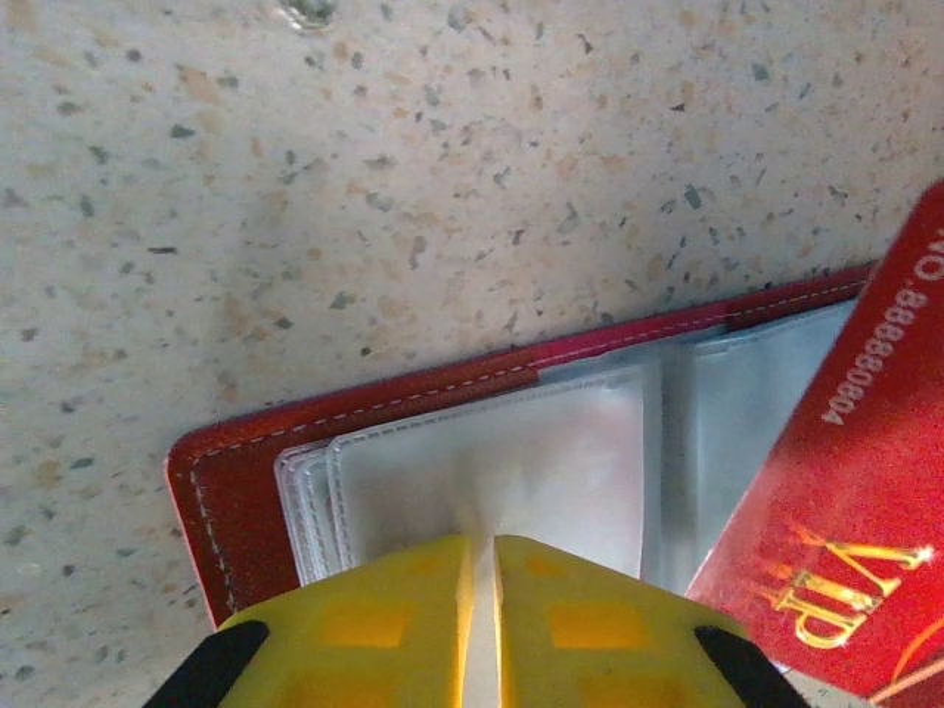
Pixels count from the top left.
To point the jaws dead-on at the red wallet seen at column 233, row 475, how much should they move horizontally and vertically in the gripper's frame, in metres?
Left by 0.035 m / up by 0.020 m
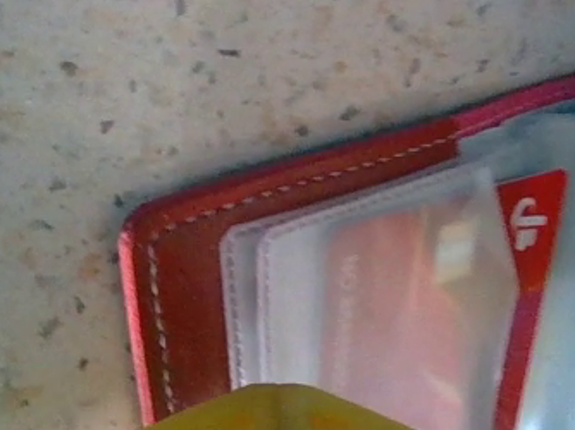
To point the jaws dead-on at the card holder seen at column 169, row 294, how much should they move horizontally and vertically in the gripper's frame, in metres?
Left by 0.015 m / up by 0.017 m
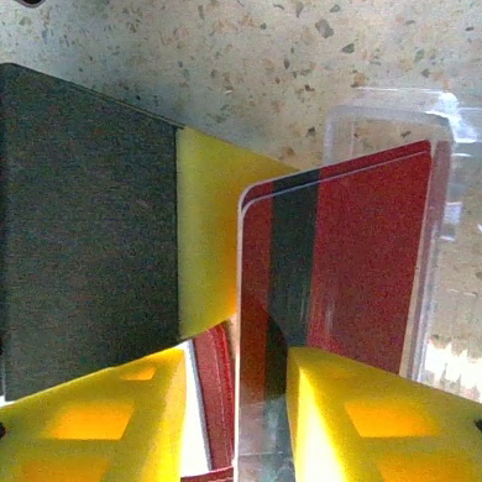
To point the jaws dead-on at the credit cards seen at column 350, row 247, how much should they move horizontally and vertically in the gripper's frame, in metres?
Right by 0.022 m / up by 0.022 m
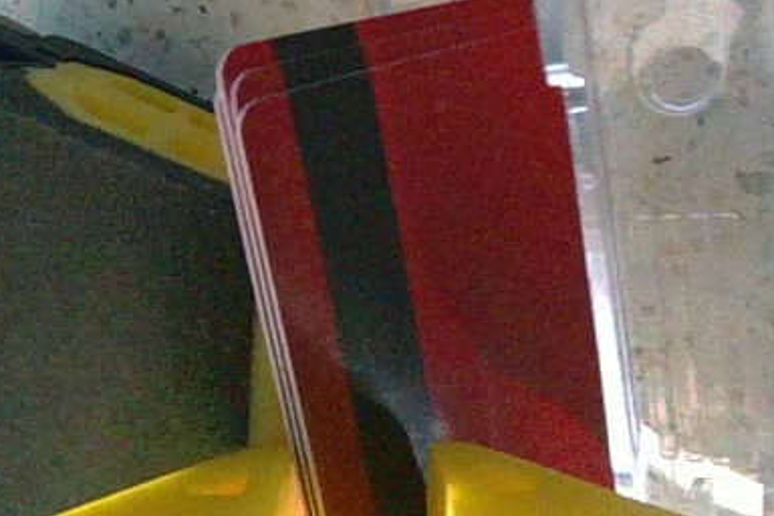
To point the jaws dead-on at the credit cards seen at column 404, row 301, how much should they move horizontally and vertically in the gripper's frame, in metres?
Right by 0.005 m / up by 0.022 m
